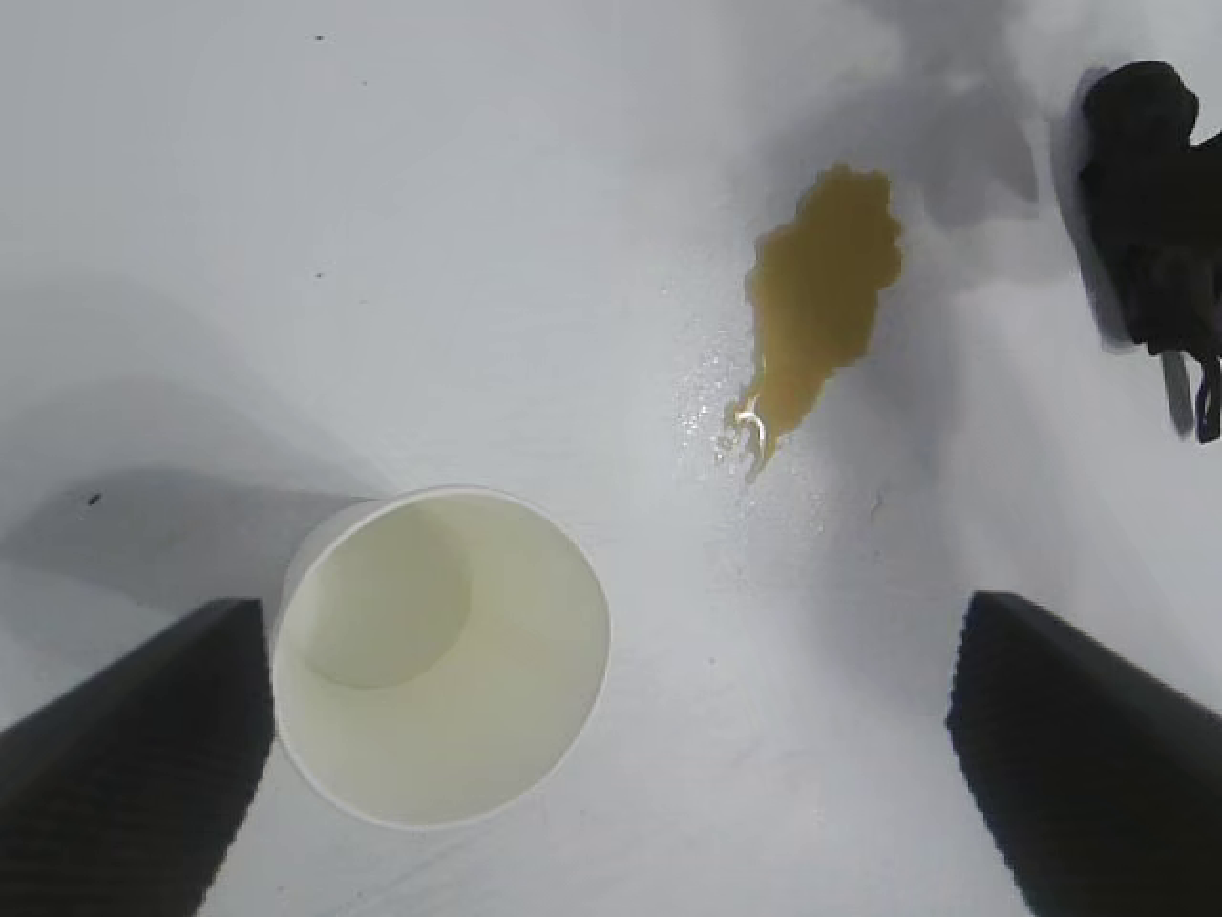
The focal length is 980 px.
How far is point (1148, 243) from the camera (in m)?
0.365
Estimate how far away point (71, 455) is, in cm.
23.8
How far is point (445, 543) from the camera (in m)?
0.279
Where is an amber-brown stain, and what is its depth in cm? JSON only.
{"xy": [825, 266], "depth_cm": 33.5}
